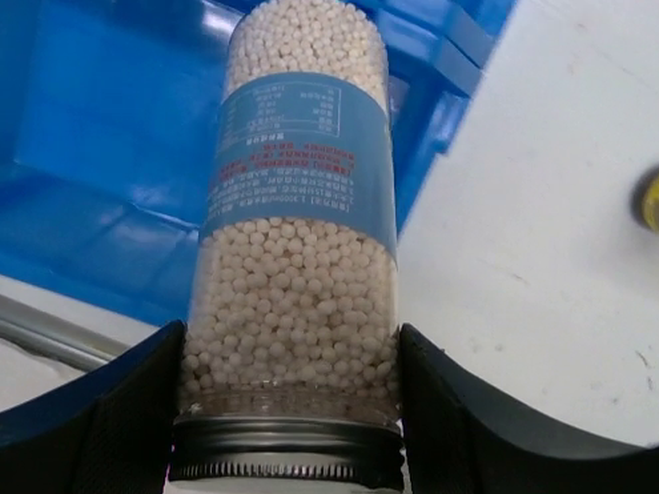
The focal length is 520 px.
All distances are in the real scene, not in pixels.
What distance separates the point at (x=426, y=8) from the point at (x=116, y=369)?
6.8 inches
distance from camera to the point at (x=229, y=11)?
11.2 inches
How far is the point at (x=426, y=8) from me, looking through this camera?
8.0 inches
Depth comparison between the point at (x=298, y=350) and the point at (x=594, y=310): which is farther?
The point at (x=594, y=310)
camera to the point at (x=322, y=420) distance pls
4.1 inches
